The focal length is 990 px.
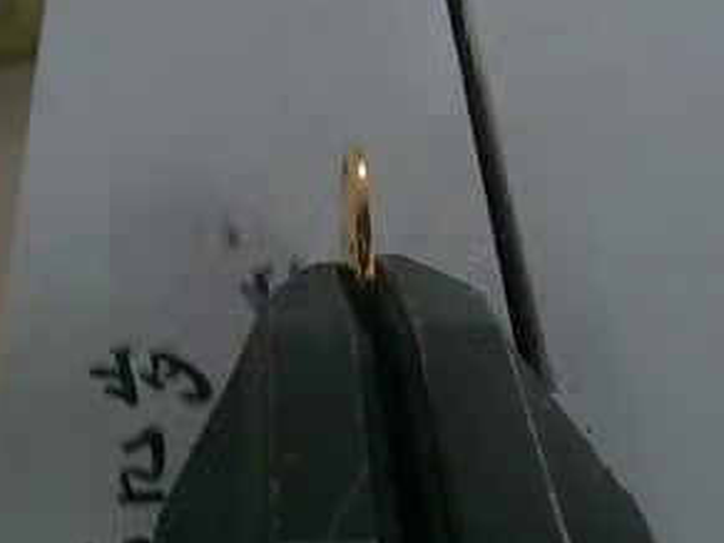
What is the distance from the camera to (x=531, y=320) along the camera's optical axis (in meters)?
0.125

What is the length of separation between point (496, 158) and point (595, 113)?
0.017m

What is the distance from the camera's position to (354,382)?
0.237ft

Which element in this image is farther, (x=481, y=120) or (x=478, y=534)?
(x=481, y=120)

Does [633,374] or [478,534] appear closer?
[478,534]

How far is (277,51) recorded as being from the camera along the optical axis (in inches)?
5.48

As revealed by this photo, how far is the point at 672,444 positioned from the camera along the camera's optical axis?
11.9cm

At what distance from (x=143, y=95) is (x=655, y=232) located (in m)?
0.071

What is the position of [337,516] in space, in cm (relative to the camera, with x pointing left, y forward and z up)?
(0.2, 6.2, -1.5)

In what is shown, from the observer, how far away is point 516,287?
0.127m

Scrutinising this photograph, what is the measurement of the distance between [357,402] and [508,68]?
0.086m

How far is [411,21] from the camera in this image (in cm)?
14.7

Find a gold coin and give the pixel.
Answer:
(354,207)

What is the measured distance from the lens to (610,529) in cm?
6.5

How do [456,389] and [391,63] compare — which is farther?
[391,63]

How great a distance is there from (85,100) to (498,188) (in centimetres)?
5.7

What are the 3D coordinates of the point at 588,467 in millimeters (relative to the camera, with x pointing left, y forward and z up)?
(-15, 68, -13)

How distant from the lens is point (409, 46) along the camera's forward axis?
0.472 ft
